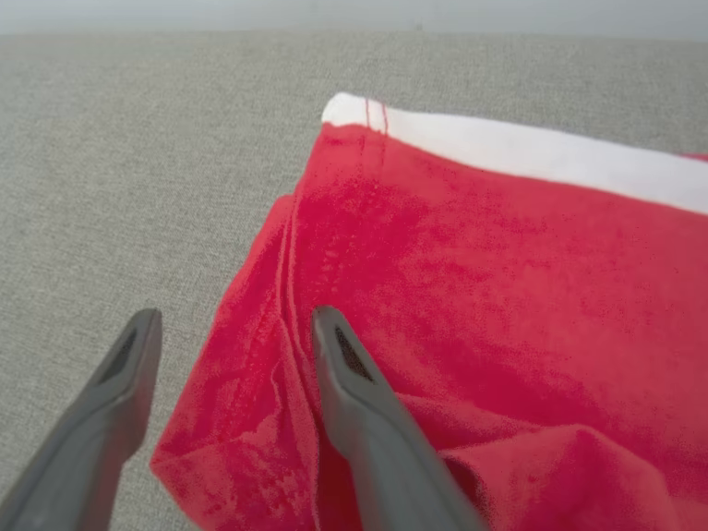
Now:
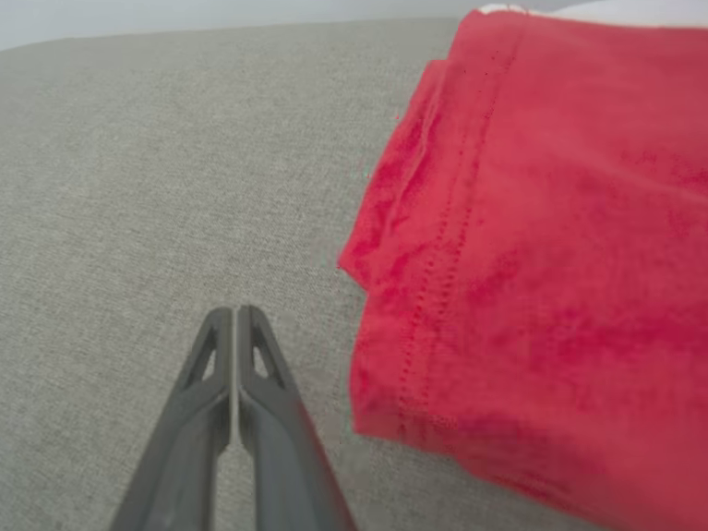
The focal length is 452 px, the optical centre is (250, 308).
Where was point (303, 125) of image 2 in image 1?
[177, 207]
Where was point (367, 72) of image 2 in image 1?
[250, 132]
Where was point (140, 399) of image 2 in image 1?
out of view
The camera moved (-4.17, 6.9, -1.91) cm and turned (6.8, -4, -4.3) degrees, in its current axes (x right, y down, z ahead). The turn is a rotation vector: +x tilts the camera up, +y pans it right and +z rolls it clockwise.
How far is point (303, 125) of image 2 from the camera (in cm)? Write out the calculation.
Match in image 1: (177, 207)
Lens distortion: small
Without the rotation = (177, 207) rotated by (-6.8, 4, 4.3) degrees = (216, 259)
Parallax in y = 259 - 125 = 134 px
Pixels from centre = 259 - 308 = -49 px
Depth = (focal length · move down - pixels from centre · move ahead) / parallax = (452 · 6.9 - (-49) · (-1.91)) / 134 = (3118.8 - 93.59) / 134 = 3025.21 / 134 = 22.6 cm
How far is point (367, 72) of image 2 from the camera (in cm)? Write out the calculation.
Match in image 1: (250, 132)
Lens distortion: small
Without the rotation = (250, 132) rotated by (-6.8, 4, 4.3) degrees = (292, 192)
Parallax in y = 192 - 72 = 120 px
Pixels from centre = 192 - 308 = -116 px
Depth = (focal length · move down - pixels from centre · move ahead) / parallax = (452 · 6.9 - (-116) · (-1.91)) / 120 = (3118.8 - 221.56) / 120 = 2897.24 / 120 = 24.1 cm
